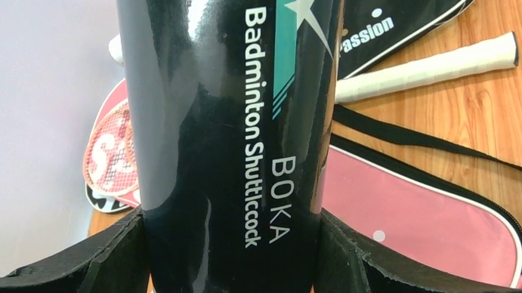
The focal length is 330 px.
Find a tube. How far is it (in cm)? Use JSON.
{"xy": [230, 56], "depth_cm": 8.4}
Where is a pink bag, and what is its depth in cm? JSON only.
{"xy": [440, 223], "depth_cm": 26.4}
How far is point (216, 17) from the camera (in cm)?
8.1
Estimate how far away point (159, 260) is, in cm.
11.7
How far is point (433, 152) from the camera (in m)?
0.31
